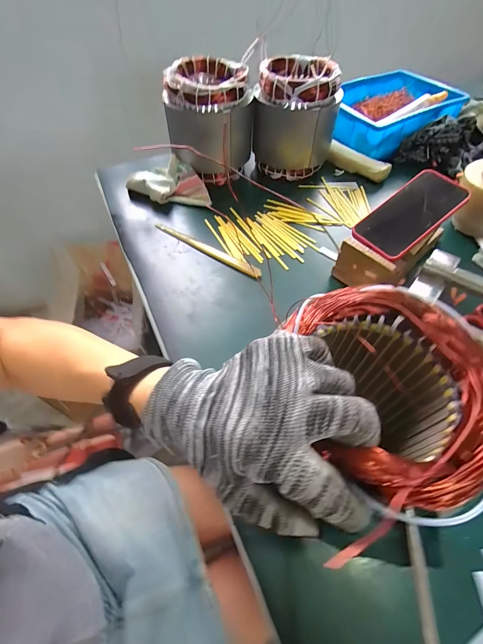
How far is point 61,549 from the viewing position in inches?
13.47

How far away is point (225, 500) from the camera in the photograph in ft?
0.554

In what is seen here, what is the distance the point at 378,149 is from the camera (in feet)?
2.030

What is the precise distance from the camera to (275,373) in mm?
162

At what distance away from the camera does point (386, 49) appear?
1270 millimetres

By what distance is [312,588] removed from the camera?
0.261 metres

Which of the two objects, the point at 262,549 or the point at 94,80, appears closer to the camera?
the point at 262,549

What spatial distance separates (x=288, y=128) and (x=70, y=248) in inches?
32.52

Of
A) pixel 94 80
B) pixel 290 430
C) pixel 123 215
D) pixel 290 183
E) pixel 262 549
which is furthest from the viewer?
pixel 94 80

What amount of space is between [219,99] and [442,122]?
0.453m

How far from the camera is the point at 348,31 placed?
1.162 m

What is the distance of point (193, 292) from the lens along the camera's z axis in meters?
0.440

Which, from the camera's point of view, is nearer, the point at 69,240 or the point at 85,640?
the point at 85,640

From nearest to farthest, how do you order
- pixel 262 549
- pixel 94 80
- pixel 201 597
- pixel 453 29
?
pixel 262 549, pixel 201 597, pixel 94 80, pixel 453 29

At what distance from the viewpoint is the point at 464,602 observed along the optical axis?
10.01 inches

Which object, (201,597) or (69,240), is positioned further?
(69,240)

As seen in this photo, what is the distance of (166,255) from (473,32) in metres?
1.681

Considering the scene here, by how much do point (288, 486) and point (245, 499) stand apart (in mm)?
40

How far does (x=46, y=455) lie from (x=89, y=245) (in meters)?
0.737

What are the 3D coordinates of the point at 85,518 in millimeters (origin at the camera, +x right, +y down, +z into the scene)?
(-205, 259, 396)

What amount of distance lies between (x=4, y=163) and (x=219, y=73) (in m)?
1.203

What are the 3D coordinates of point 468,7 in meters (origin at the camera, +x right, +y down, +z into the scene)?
(0.876, -1.214, 1.165)

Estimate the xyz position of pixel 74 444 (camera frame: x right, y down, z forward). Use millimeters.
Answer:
(-297, 217, 534)
